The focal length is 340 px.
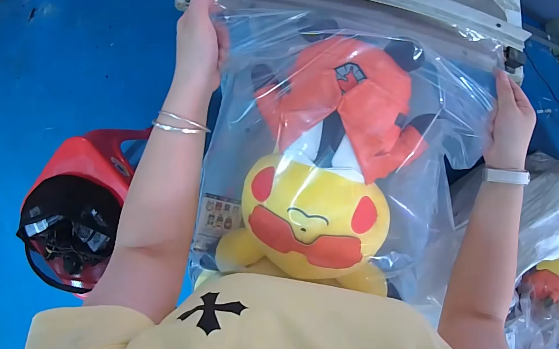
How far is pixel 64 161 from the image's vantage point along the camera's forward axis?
618 mm

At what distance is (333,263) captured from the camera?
0.340 m

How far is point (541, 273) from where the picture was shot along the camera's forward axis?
699 mm

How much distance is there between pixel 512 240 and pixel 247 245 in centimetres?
32.3

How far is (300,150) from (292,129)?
24 mm

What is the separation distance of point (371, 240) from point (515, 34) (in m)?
0.305

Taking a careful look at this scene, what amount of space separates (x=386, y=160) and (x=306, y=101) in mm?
97

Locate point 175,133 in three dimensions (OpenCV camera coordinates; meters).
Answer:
(-0.107, -0.043, 0.341)

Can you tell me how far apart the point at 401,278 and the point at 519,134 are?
0.906 ft

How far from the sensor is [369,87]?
0.301m

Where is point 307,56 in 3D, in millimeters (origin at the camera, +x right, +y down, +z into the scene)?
(28, -117, 324)

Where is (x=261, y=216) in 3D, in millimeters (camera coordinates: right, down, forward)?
(-18, 43, 351)

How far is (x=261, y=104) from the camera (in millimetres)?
372

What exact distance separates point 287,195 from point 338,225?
57 millimetres

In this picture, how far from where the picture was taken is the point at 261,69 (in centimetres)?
36.7

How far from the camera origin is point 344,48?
11.85 inches

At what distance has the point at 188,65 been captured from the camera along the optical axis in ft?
1.079

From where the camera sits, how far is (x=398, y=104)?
12.63 inches
